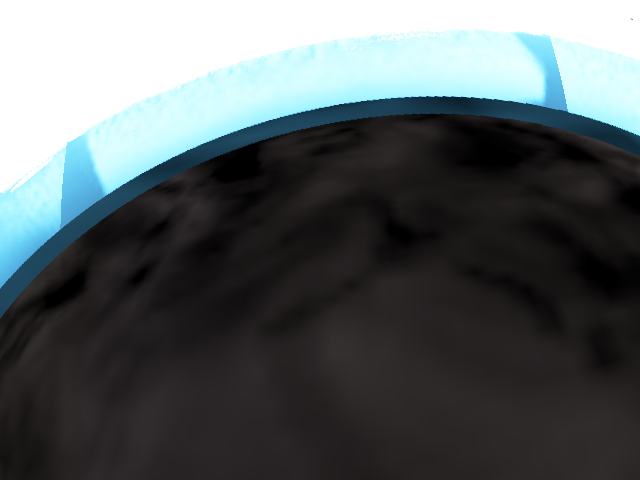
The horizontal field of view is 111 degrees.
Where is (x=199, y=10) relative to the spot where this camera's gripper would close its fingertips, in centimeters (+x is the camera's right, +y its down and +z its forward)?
(-15.1, -28.3, 20.1)

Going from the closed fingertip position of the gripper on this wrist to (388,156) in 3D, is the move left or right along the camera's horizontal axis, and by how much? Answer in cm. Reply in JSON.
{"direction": "right", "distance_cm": 1.8}

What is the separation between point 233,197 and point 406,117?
0.181ft

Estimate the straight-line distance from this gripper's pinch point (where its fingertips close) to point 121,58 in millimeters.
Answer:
450

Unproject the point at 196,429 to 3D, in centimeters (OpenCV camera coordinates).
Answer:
(-1.5, 2.2, 3.3)

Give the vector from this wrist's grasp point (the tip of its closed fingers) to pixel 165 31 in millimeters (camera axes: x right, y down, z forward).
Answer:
(-204, -269, 217)

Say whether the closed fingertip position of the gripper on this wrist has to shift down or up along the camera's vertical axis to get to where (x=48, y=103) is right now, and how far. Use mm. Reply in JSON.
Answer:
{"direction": "up", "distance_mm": 230}

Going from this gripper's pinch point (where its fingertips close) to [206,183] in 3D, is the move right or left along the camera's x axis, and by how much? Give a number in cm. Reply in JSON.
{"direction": "left", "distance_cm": 2.7}

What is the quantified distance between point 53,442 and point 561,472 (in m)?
0.07

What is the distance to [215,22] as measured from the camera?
0.34 metres

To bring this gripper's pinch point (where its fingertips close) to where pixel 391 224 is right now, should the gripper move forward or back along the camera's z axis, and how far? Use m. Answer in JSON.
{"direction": "back", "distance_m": 0.076}

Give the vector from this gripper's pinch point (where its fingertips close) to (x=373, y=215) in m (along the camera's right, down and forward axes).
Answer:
(0.012, 0.006, -0.074)

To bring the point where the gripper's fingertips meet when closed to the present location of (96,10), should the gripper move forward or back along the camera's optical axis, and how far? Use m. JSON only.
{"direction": "forward", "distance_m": 0.185}

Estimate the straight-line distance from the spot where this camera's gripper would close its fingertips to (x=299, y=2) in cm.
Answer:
33.8

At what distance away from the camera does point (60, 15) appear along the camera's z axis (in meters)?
0.31

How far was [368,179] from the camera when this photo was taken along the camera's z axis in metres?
0.07

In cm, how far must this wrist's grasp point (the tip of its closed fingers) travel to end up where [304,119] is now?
11.1

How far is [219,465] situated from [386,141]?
76 mm

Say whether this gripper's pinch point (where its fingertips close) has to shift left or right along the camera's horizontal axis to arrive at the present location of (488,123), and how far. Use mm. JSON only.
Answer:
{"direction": "right", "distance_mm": 49}

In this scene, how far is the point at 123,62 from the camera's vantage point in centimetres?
37.4
